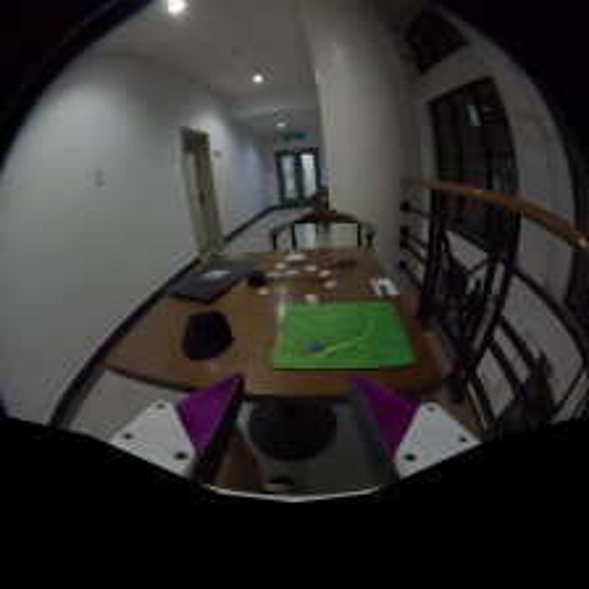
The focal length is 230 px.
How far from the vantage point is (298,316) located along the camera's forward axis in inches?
20.03

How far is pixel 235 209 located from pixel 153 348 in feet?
14.652

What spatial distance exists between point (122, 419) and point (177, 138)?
121.03 inches

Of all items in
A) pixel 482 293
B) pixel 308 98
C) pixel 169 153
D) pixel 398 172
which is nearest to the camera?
pixel 482 293

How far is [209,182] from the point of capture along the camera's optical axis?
3.287m

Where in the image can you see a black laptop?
(209,280)

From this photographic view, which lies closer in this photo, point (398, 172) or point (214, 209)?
point (398, 172)

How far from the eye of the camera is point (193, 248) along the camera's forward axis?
2.980 meters

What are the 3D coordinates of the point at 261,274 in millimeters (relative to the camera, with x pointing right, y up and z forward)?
(-98, 56, 672)

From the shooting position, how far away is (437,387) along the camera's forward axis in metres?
0.302

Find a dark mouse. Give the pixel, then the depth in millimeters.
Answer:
(256, 277), 664 millimeters

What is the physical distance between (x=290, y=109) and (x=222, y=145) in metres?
1.561

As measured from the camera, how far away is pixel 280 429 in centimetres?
92.5

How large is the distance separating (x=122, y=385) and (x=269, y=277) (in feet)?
4.616

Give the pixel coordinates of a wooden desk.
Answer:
[251,337]

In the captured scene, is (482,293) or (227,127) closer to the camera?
(482,293)

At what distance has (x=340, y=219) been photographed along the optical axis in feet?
4.834

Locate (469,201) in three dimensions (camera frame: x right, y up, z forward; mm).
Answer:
(3391, 1799, 3199)

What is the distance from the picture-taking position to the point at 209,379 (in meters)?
0.359

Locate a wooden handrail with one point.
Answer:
(482, 193)

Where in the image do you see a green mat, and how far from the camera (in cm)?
(345,335), 43.6 cm

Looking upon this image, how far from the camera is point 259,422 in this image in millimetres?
973
